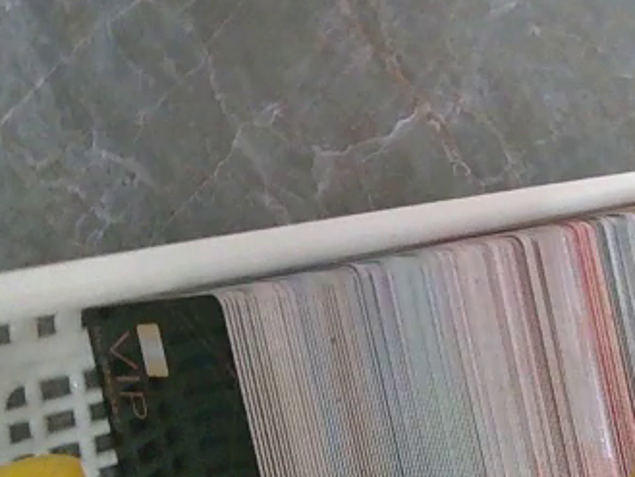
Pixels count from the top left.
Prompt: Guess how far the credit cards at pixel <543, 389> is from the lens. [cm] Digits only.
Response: 17.2

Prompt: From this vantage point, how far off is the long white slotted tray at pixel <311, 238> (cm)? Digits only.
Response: 16.2

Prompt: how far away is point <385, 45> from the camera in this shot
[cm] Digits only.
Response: 22.7

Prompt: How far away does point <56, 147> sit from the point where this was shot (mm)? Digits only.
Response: 179

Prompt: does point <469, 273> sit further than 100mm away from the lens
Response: Yep

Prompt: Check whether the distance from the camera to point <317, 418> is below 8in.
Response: Yep

